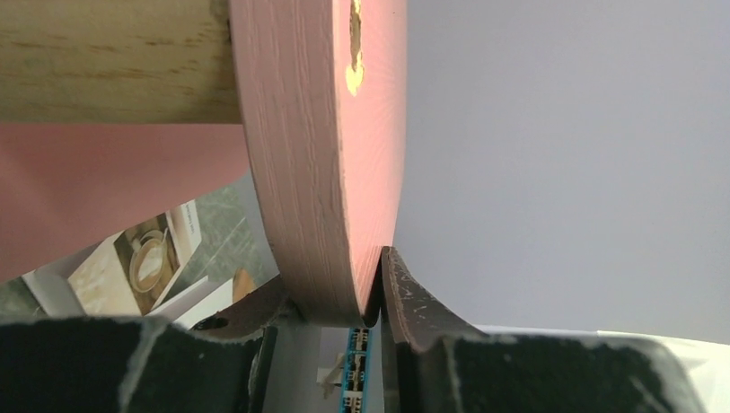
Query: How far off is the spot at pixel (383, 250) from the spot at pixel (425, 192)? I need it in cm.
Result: approx. 64.1cm
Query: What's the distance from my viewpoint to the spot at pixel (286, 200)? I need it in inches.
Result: approx. 3.0in
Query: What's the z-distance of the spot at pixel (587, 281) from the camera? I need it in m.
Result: approx. 0.885m
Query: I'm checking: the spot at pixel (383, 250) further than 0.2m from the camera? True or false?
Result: false
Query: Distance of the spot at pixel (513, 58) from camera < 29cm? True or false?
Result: false
